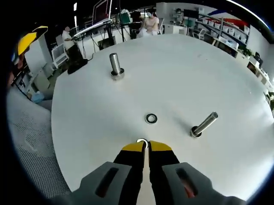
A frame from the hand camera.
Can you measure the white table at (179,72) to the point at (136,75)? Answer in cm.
11.7

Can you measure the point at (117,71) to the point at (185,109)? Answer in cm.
17.2

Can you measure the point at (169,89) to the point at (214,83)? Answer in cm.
14.6

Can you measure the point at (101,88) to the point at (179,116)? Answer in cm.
18.3

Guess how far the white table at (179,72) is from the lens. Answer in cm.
22.6

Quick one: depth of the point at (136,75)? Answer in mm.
224

